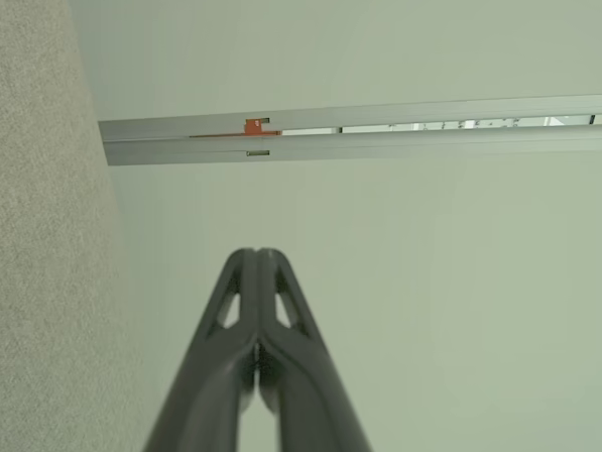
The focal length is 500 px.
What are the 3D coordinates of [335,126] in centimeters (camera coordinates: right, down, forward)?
(4.9, -14.4, 71.7)

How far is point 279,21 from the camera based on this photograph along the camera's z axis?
2.124 ft

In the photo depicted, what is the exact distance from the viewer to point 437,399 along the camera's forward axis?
0.977 m

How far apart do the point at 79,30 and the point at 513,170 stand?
0.644 metres

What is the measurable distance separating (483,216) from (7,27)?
0.699m

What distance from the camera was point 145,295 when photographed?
840 millimetres

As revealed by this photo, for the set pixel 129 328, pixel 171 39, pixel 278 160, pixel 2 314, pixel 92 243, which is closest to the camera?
pixel 2 314

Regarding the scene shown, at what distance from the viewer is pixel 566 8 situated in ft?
2.141

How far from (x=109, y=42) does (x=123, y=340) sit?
431 millimetres

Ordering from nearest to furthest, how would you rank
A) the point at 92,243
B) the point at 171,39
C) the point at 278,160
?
the point at 92,243 → the point at 171,39 → the point at 278,160

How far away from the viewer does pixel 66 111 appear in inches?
12.78

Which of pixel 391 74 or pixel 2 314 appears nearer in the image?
pixel 2 314

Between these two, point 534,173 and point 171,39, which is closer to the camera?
point 171,39

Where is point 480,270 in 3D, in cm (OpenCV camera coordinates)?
(29.1, 7.1, 83.7)

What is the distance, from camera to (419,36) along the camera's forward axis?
662 mm

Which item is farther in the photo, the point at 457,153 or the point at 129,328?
the point at 457,153

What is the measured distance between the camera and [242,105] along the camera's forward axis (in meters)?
0.701

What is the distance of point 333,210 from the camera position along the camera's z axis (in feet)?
2.558

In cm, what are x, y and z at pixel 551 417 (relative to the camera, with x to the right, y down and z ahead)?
(49.1, 37.5, 101.1)

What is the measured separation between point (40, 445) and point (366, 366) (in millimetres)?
733

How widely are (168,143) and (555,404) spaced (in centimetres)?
87.0

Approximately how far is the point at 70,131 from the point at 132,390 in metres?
0.246

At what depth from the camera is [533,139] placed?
2.393 ft
